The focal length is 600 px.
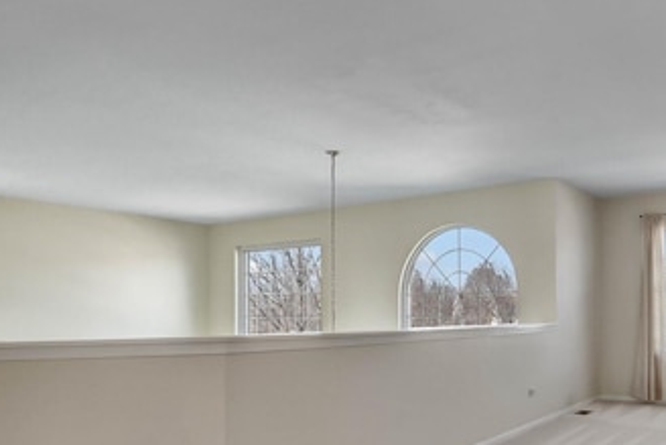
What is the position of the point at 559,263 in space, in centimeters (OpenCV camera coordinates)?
(243, 44, 613)

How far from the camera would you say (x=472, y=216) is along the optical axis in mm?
6890

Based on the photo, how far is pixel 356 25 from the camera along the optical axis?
3070 millimetres

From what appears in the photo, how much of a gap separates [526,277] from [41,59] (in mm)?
4801

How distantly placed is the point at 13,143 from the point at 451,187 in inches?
169

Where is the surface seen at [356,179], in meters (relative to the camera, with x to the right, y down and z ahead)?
(0.28, -0.44, 6.52)

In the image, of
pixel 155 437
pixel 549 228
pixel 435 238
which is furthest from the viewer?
pixel 435 238

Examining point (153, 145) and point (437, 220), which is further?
point (437, 220)

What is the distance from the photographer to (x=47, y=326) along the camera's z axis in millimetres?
7895

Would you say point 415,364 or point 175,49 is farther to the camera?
point 415,364

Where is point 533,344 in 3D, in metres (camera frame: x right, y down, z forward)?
(1.98, 1.20, 5.58)

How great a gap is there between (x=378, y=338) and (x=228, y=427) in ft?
4.03

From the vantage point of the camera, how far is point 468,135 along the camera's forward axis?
4.84 metres

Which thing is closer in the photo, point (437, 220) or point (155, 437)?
point (155, 437)

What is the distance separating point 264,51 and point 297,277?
5.73m

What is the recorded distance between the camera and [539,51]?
10.8ft

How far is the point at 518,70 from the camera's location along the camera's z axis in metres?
3.54

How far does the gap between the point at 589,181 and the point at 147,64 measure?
475 centimetres

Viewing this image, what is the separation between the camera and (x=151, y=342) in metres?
2.95

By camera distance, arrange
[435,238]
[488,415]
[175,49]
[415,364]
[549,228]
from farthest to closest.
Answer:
[435,238], [549,228], [488,415], [415,364], [175,49]

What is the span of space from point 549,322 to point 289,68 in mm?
4010

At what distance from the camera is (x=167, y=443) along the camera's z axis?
2921 millimetres

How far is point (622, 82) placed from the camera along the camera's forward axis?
365cm
